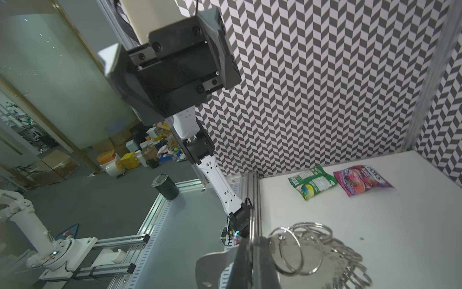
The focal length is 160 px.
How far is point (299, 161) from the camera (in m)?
0.76
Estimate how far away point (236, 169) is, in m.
0.80
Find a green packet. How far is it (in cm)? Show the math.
Location: (311, 182)
Endpoints: (297, 189), (326, 173)
Size in the image = √((326 - 297)² + (189 - 173)²) = 33 px
Real size ≈ 14.9 cm
Depth = focal length · real size / size in the image = 160 · 14.9 / 33 = 72.2 cm
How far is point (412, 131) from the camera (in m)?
0.66
